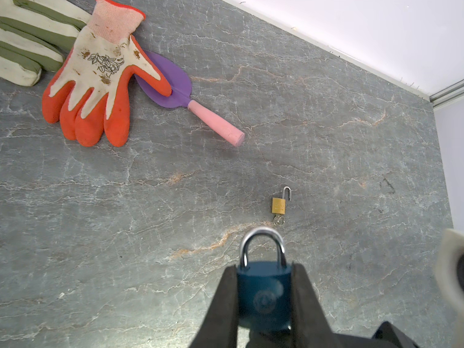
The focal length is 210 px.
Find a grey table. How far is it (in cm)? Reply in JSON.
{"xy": [343, 140], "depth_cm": 46.2}
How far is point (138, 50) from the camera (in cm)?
30.2
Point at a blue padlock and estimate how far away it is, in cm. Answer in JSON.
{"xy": [263, 295], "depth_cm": 7.6}
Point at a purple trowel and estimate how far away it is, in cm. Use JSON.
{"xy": [213, 121], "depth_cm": 32.9}
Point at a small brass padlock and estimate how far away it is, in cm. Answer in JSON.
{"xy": [279, 205], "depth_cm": 35.4}
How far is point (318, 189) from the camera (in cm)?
40.4
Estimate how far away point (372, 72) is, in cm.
56.3
